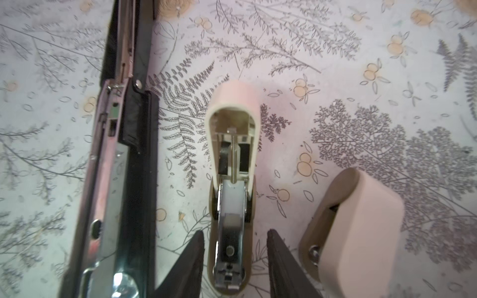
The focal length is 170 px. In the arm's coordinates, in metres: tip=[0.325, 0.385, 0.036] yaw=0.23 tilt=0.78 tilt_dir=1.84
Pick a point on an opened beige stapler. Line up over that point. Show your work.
Opened beige stapler: pixel (232, 159)
Spot straight below the gripper: (233, 239)
Offset right in the picture ~ 0.000 m
Offset up in the picture ~ 0.038 m
Picture right, in the arm's axes = (cos(yaw), sin(yaw)) = (cos(0.23), sin(0.23)) = (0.974, 0.228)
Picture up, in the arm's axes = (-sin(yaw), cos(yaw)) = (-0.228, 0.974)
Move = offset right * picture right + offset up * picture up = 0.000 * (0.974, 0.228) + 0.038 * (-0.228, 0.974) = (-0.009, 0.037) m
New position = tip + move = (0.325, 0.385) + (-0.009, 0.037) = (0.316, 0.422) m
Length of the move = sqrt((-0.009)**2 + 0.037**2) = 0.038 m
Lined up to begin with (within 0.02 m)? 0.038 >= 0.02, so no
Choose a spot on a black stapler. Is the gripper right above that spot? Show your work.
Black stapler: pixel (139, 154)
Spot straight below the gripper: (233, 239)
Offset right in the picture ~ -0.065 m
Offset up in the picture ~ 0.048 m
Picture right, in the arm's axes = (cos(yaw), sin(yaw)) = (cos(0.23), sin(0.23)) = (0.974, 0.228)
Picture up, in the arm's axes = (-sin(yaw), cos(yaw)) = (-0.228, 0.974)
Move = offset right * picture right + offset up * picture up = -0.065 * (0.974, 0.228) + 0.048 * (-0.228, 0.974) = (-0.074, 0.032) m
New position = tip + move = (0.325, 0.385) + (-0.074, 0.032) = (0.251, 0.417) m
Length of the move = sqrt((-0.074)**2 + 0.032**2) = 0.081 m
Lined up (within 0.02 m)? 0.081 >= 0.02, so no
